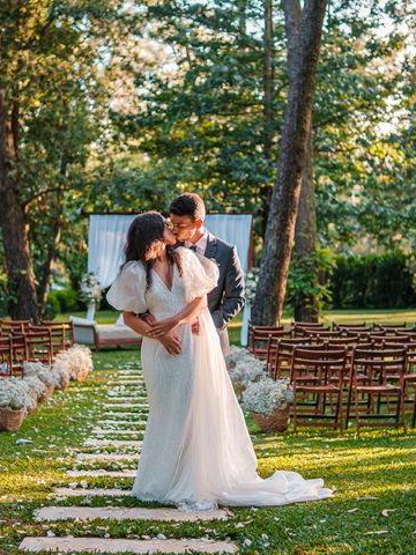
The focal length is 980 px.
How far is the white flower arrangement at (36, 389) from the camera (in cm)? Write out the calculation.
Opposite edges: (28, 376), (44, 400)
True size ≈ 33.8 cm
Size in the image = √((44 − 28)² + (400 − 376)²) = 29 px
Distance = focal length × true size ÷ size in the image = 980 × 33.8 ÷ 29 = 1142.2 cm
